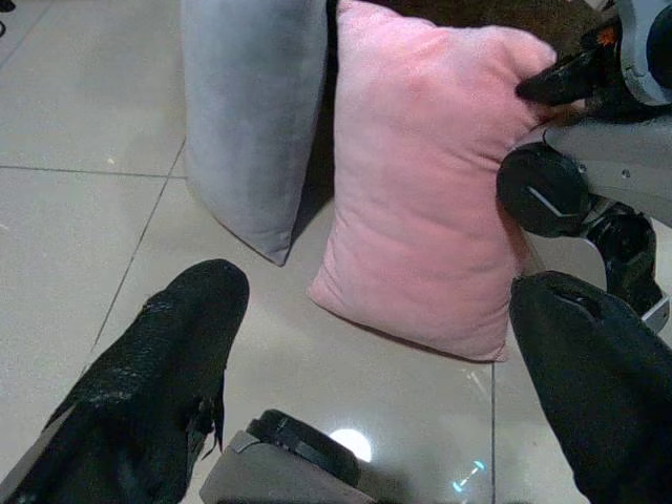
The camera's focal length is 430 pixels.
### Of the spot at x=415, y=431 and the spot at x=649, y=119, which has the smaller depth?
spot at x=649, y=119

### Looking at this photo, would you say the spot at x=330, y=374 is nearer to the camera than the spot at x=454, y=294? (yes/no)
no

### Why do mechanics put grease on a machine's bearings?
Grease reduces friction and wear, so the moving parts turn smoothly and last longer.

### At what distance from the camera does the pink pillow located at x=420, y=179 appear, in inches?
17.4

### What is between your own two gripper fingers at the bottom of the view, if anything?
My fingers are open and don't appear to be gripping anything.

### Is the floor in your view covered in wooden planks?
No, it's shiny pale tiles.

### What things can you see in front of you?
Two pillows, robot arm parts, black gripper fingers, floor.

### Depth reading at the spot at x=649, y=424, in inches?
2.5

